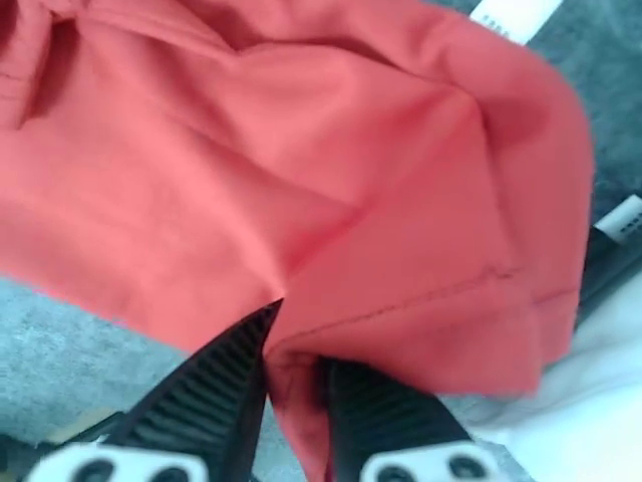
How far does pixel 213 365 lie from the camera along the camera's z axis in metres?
0.099

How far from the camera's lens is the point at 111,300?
17.9 centimetres

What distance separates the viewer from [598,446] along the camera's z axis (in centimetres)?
13.6

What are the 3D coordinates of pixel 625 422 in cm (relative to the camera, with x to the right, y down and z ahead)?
(8.4, 5.1, 12.8)

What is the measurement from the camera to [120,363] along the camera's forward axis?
8.09 inches

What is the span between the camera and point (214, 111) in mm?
134

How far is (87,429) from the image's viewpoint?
0.772 feet

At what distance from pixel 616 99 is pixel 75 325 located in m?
0.216

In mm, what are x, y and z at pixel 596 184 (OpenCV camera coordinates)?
(84, -18, 142)

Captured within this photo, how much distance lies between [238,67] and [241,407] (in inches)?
3.50

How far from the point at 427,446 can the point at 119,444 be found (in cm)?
5.3

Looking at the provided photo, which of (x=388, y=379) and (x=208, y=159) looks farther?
(x=208, y=159)

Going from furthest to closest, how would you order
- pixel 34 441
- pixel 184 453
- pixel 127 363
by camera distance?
pixel 34 441
pixel 127 363
pixel 184 453

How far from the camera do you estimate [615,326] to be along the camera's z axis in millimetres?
131

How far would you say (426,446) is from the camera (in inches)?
3.20

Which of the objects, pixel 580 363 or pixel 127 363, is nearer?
pixel 580 363

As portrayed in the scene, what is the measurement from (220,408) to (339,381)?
2.8cm

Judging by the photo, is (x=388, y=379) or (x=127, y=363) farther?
(x=127, y=363)

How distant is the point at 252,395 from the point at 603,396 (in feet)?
0.332

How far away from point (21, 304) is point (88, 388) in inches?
2.06

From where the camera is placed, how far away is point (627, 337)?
5.01 inches

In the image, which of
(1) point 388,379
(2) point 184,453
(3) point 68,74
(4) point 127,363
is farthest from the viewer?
(4) point 127,363

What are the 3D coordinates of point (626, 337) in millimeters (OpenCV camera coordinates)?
(83, 27, 127)
